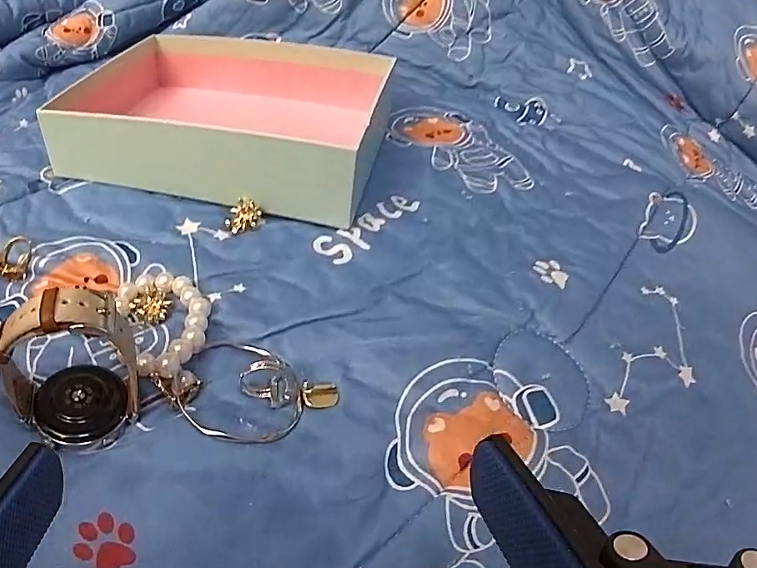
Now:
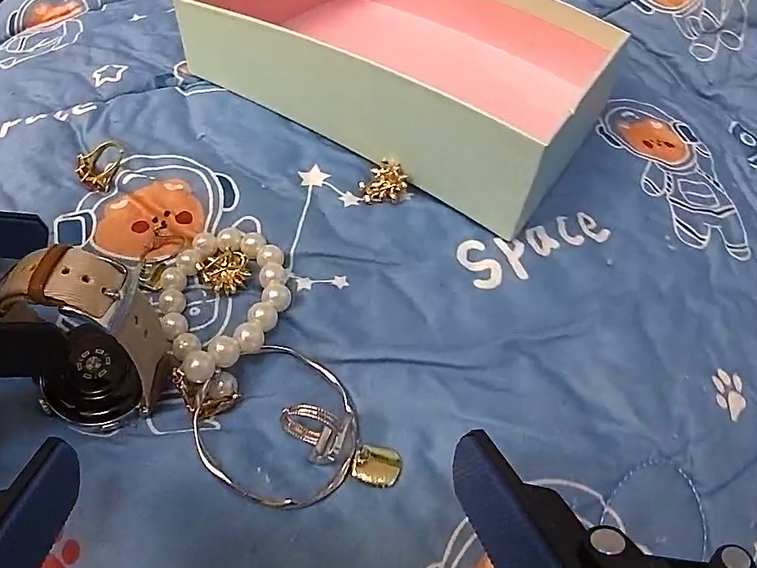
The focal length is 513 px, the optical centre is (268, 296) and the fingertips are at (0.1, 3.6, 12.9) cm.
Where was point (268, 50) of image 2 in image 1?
[124, 138]
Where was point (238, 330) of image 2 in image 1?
[184, 335]
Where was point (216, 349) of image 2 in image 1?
[175, 349]
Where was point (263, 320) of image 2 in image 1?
[198, 324]
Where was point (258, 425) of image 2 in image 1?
[223, 398]
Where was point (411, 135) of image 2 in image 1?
[253, 176]
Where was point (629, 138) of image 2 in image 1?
[414, 136]
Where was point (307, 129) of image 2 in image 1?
[168, 195]
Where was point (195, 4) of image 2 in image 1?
[55, 113]
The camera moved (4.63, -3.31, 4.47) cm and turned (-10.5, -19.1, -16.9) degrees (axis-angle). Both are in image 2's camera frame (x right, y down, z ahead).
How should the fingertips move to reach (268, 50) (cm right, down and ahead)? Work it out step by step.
In image 1: (124, 138)
Lens distortion: large, but it has little effect on this depth
Corrected for the turn = (124, 138) rotated by (10.5, 19.1, 16.9) degrees = (362, 21)
Disparity in x = 362 - 268 = 94 px
Pixels from centre = 362 - 268 = 94 px
Depth = (focal length * move right - pixels from centre * move ahead) / disparity = (513 * 4.63 - 94 * 4.47) / 94 = (2375.19 - 420.18) / 94 = 1955.01 / 94 = 20.8 cm
Right of the camera ~ 0.0 cm
Down from the camera ~ -10.8 cm
Offset = (right, down, depth) - fingertips = (0.0, -10.8, 20.8) - (0.1, 3.6, 12.9) = (-0.1, -14.4, 7.9) cm
Would the fingertips close on that exact spot? no
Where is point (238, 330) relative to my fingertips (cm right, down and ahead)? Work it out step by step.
In image 1: (184, 335)
Lens distortion: small
Corrected for the turn = (184, 335) rotated by (10.5, 19.1, 16.9) degrees = (361, 240)
Disparity in x = 361 - 238 = 123 px
Pixels from centre = 361 - 268 = 93 px
Depth = (focal length * move right - pixels from centre * move ahead) / disparity = (513 * 4.63 - 93 * 4.47) / 123 = (2375.19 - 415.71) / 123 = 1959.48 / 123 = 15.9 cm
Right of the camera = (x - centre x) * depth / focal length = (238 - 268) * 15.9 / 513 = -0.9 cm
Down from the camera = (y - centre y) * depth / focal length = (330 - 296) * 15.9 / 513 = 1.1 cm
Offset = (right, down, depth) - fingertips = (-0.9, 1.1, 15.9) - (0.1, 3.6, 12.9) = (-1.0, -2.5, 3.0) cm
Would the fingertips close on that exact spot? no
